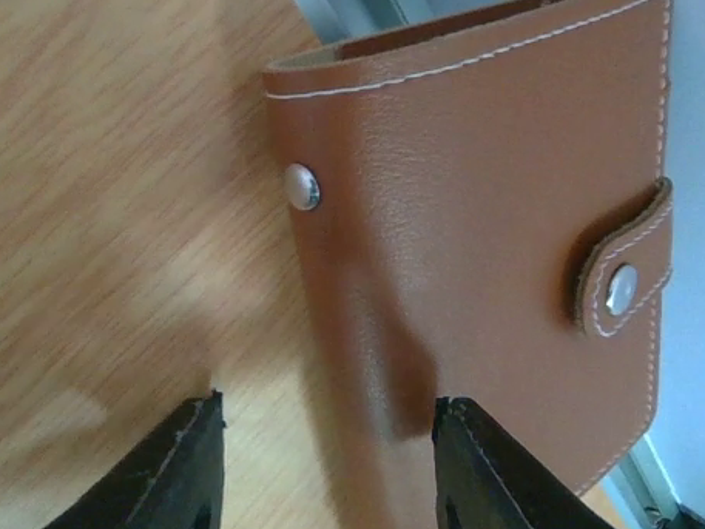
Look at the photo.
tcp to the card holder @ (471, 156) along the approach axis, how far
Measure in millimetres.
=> 11 millimetres
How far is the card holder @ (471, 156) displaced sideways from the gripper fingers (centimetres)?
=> Right: 2.0 centimetres
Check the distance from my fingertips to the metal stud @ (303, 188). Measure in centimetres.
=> 4.0 centimetres
